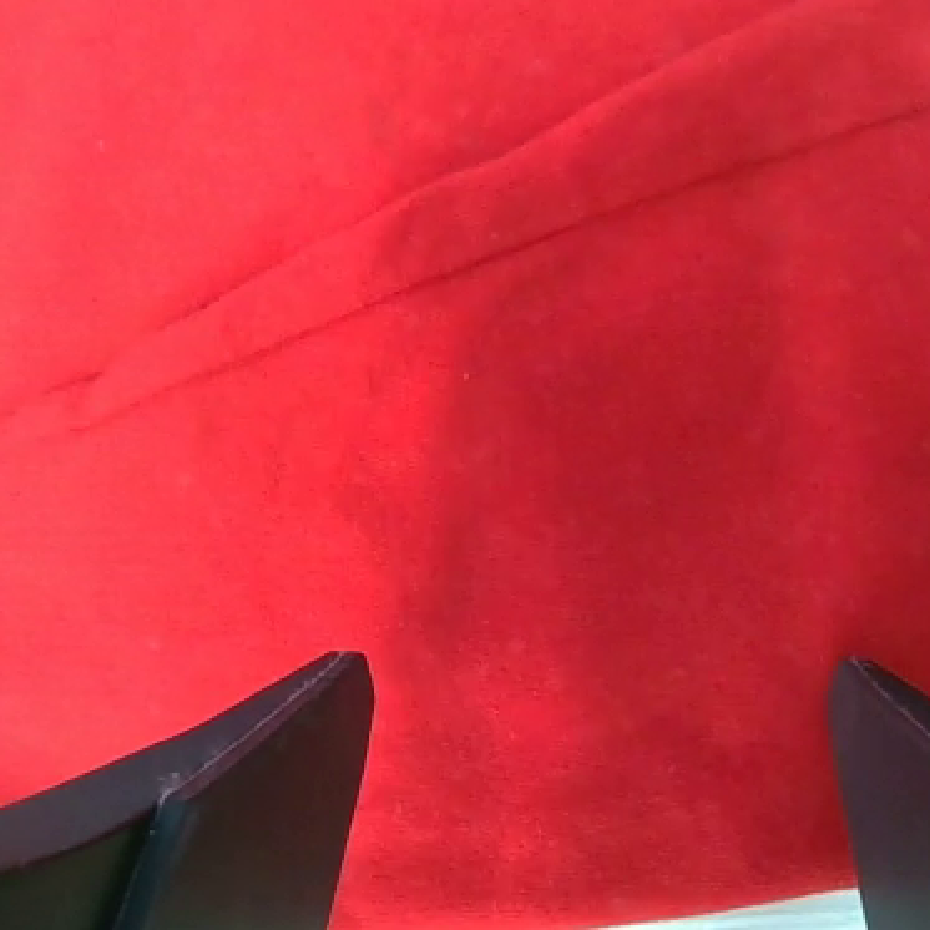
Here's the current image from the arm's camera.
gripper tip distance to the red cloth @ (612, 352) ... 0.051 m
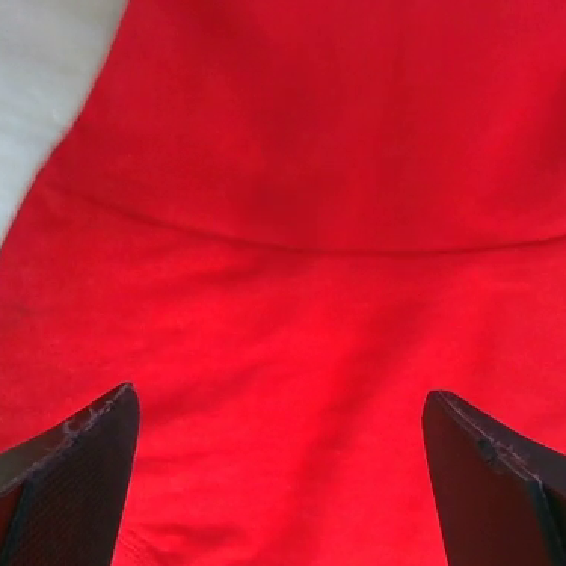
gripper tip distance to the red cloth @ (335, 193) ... 0.079 m
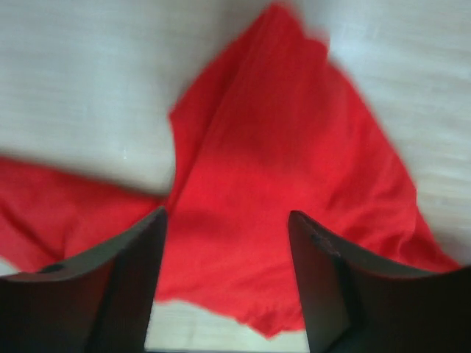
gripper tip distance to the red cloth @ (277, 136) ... 0.061 m
